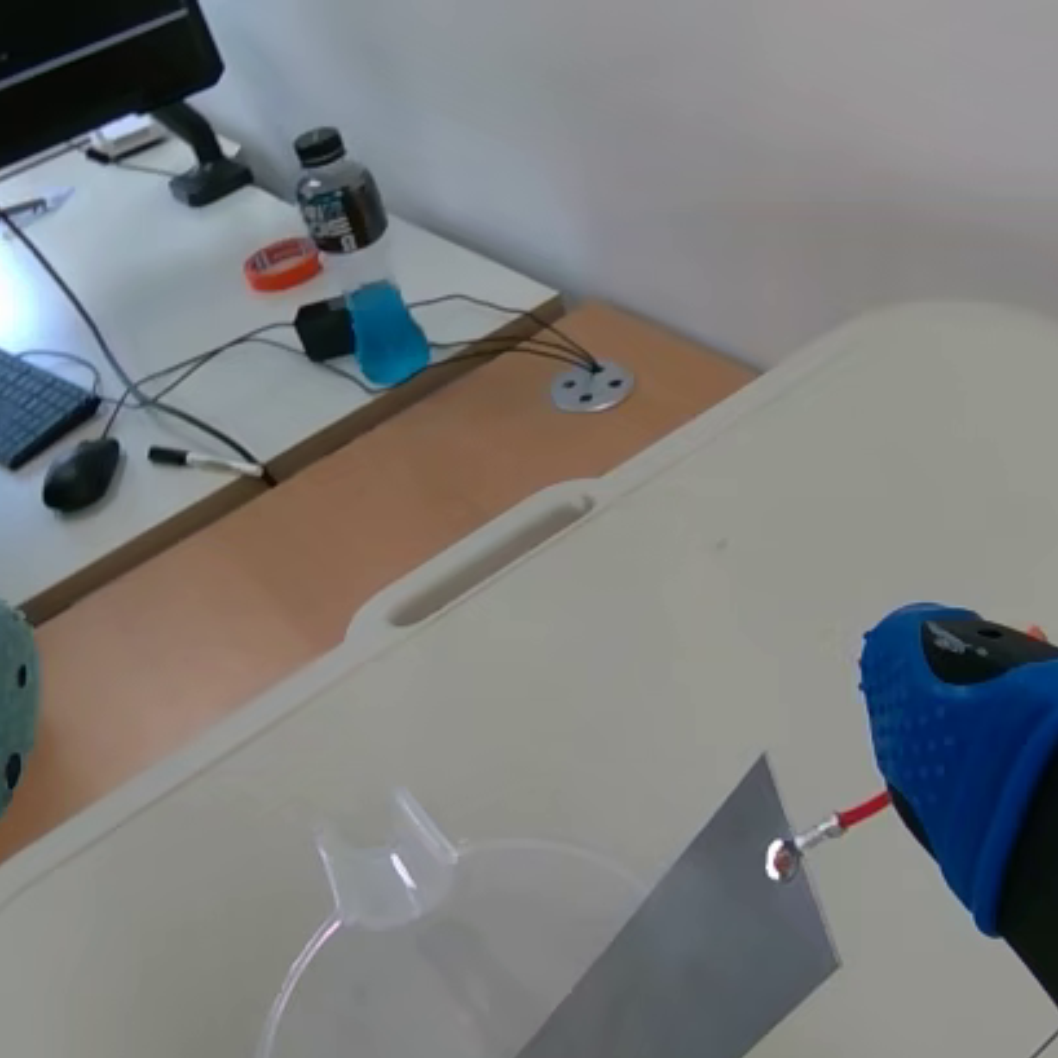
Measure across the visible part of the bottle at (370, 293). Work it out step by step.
Actual span ≈ 22.5 cm
Opposite edges: (316, 131), (400, 381)
Span in the image = √((400 - 316)² + (381 - 131)²) = 264 px
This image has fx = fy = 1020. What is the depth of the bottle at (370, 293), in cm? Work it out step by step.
Depth = focal length × actual span / span in the image = 1020 × 22.5 / 264 = 86.9 cm
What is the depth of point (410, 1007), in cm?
29.9
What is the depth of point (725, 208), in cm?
78.5
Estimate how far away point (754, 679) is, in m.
0.359
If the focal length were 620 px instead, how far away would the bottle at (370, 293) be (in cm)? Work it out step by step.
Depth = focal length × actual span / span in the image = 620 × 22.5 / 264 = 52.8 cm
